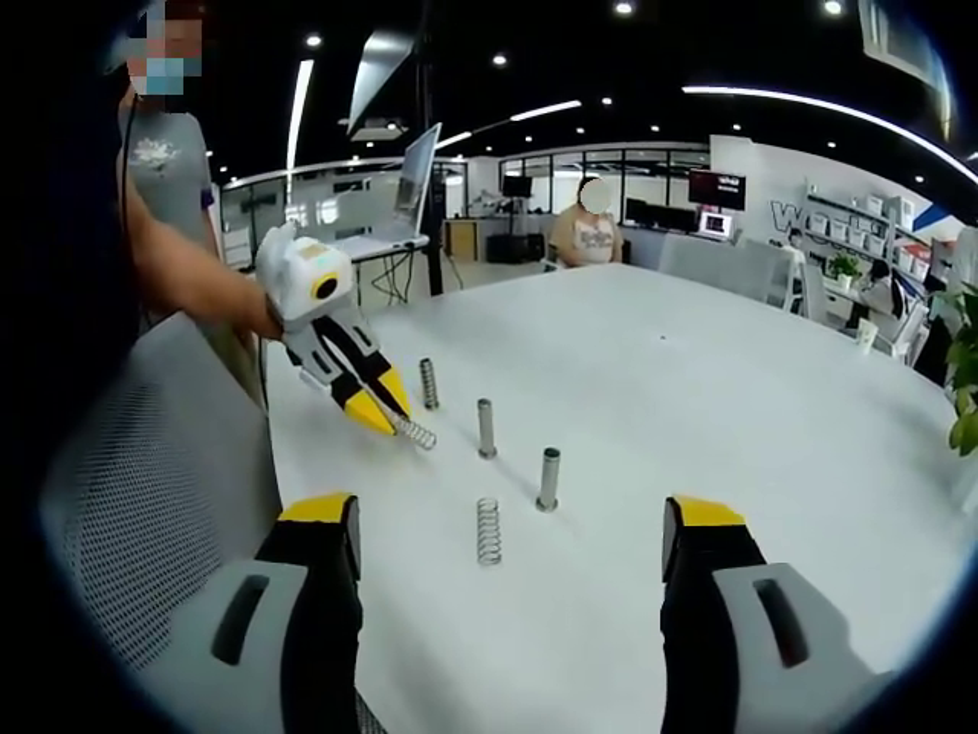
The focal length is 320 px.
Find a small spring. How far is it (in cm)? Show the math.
Position in the image: (419, 435)
Edges: (391, 421), (436, 444)
Apparent size = √((436 − 391)² + (444 − 421)²) = 51 px
Actual size ≈ 4.5 cm
Depth = focal length × actual size ÷ apparent size = 320 × 4.5 ÷ 51 = 28.2 cm
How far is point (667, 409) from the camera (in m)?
0.340
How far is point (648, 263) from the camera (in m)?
4.332
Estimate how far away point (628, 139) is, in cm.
438.4
